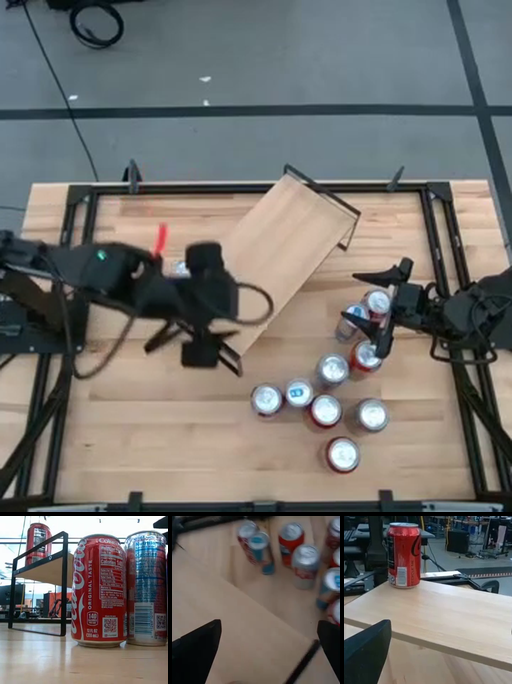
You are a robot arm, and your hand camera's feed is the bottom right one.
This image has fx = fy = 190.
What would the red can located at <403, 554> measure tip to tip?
Approx. 12.2cm.

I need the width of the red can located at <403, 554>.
Approx. 6.2cm.

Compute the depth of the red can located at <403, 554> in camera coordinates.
Approx. 34.9cm.

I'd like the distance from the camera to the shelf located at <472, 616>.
Approx. 30.7cm.

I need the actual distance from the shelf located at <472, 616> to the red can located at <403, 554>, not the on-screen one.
Approx. 16.9cm.

